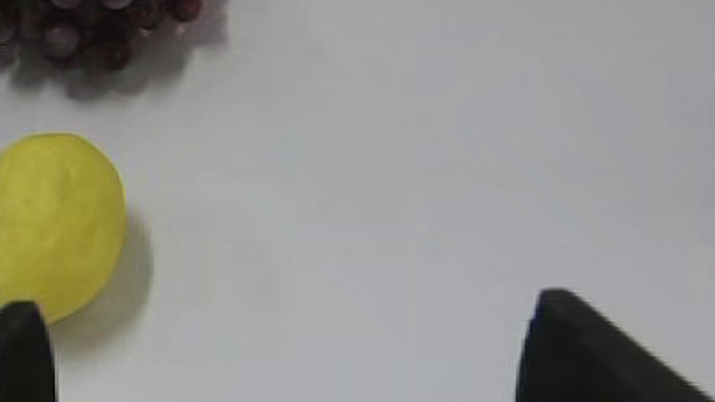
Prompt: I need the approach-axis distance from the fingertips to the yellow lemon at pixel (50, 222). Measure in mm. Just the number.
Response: 199

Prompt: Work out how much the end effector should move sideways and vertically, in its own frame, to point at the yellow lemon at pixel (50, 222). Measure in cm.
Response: left: 8.6 and down: 7.8

